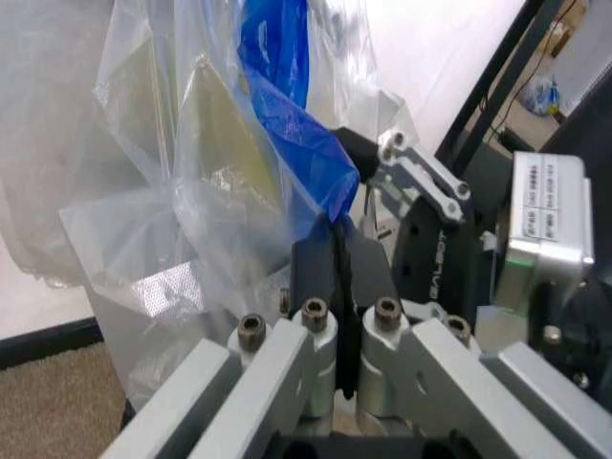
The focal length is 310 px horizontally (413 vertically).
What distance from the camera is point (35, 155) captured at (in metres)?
0.248

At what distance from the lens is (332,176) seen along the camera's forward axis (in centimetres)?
13.4

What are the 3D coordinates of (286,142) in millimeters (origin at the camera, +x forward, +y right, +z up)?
(136, -8, 29)

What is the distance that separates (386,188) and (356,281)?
11.6cm

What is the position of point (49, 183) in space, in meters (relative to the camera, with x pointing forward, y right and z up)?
(0.266, -0.222, 0.031)

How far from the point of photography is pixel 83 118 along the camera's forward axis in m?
0.254

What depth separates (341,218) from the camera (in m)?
0.134

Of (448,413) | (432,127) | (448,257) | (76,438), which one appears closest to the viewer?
(448,413)

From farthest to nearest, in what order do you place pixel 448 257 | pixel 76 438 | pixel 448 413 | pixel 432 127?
pixel 432 127 > pixel 76 438 > pixel 448 257 > pixel 448 413

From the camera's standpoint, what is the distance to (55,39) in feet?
0.705

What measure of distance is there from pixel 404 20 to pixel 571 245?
0.343m

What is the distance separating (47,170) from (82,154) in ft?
0.092

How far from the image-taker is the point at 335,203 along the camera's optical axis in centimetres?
13.4

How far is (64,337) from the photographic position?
46.3 centimetres

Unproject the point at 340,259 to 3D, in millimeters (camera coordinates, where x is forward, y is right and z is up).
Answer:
(117, 14, -8)

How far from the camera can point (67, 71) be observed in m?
0.229

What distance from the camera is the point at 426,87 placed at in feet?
1.677

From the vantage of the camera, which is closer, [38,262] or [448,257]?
[448,257]

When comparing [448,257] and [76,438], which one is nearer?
[448,257]

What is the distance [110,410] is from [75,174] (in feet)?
1.048

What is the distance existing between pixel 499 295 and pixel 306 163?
11.1 cm

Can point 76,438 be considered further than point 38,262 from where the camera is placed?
Yes

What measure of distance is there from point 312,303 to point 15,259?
0.347m
